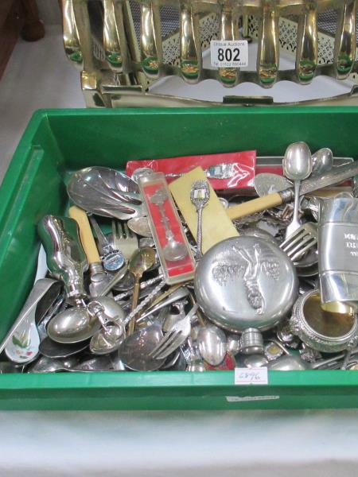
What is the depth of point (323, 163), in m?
0.66
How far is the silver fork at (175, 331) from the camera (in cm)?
50.3
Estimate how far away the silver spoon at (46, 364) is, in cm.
49.8
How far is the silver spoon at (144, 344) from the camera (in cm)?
49.7
